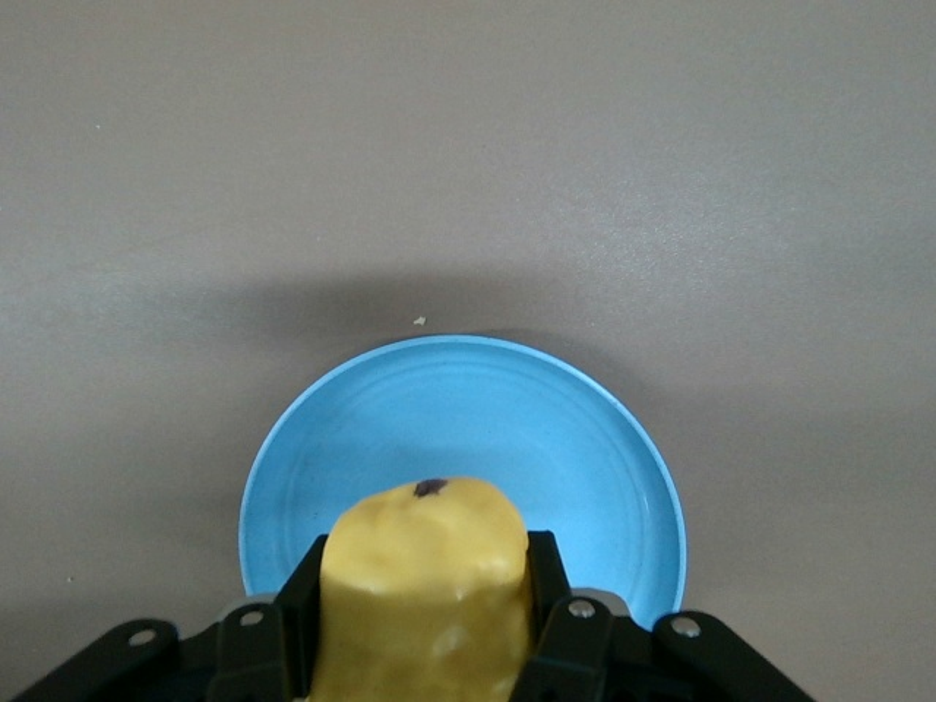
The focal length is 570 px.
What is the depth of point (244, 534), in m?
0.252
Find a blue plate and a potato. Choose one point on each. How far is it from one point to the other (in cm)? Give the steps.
Blue plate: pixel (587, 440), depth ~ 25.0 cm
Potato: pixel (423, 587), depth ~ 12.0 cm
Difference in the image plane ~ 6.2 cm
Depth difference = 25.0 - 12.0 = 13.0 cm
Distance = sqrt(difference in the image plane**2 + depth difference**2) = sqrt(6.2**2 + 13.0**2) = 14.4 cm
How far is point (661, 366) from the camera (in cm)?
25.2
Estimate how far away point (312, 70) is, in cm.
24.9
